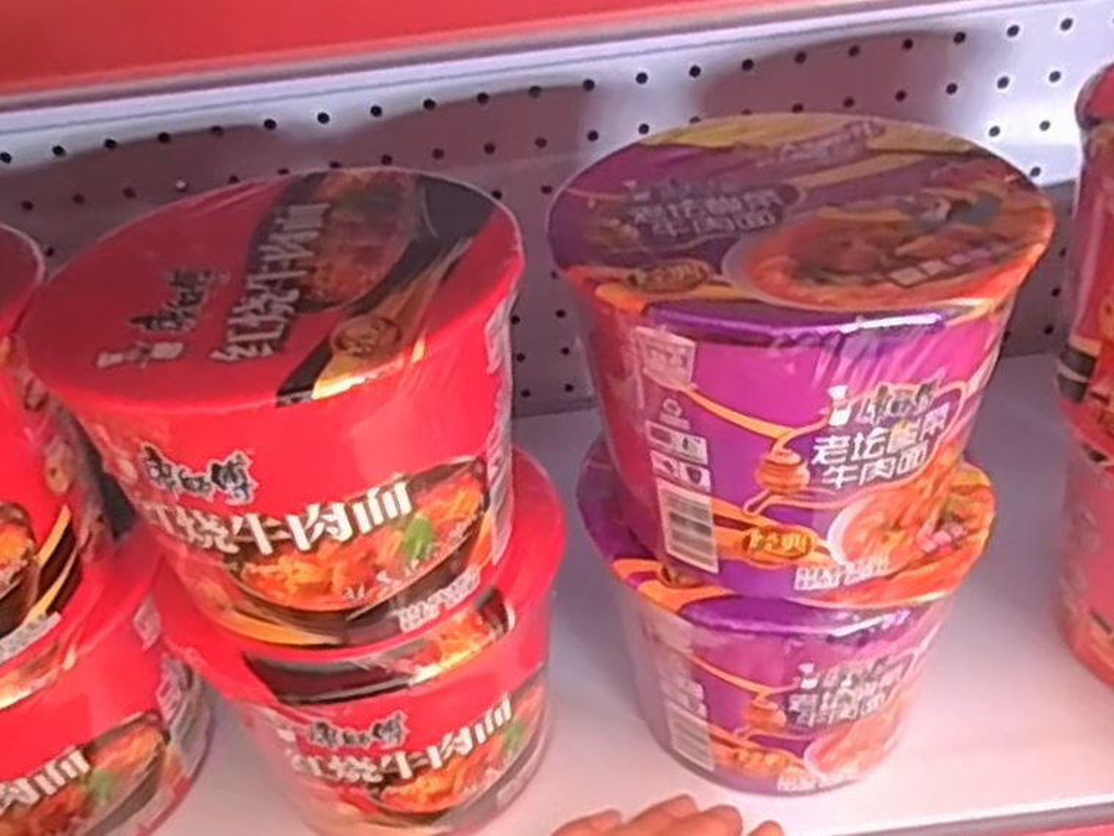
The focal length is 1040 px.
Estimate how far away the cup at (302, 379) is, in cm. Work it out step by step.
Endpoints: (25, 360), (510, 360)
Physical size: about 14.6 cm
Size in the image = 510 - 25 = 485 px
Depth = focal length * physical size / size in the image = 1040 * 14.6 / 485 = 31.3 cm
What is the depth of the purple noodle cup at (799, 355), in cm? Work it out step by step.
Endpoints: (547, 232), (1053, 232)
Physical size: about 15.5 cm
Size in the image = 1053 - 547 = 506 px
Depth = focal length * physical size / size in the image = 1040 * 15.5 / 506 = 31.9 cm
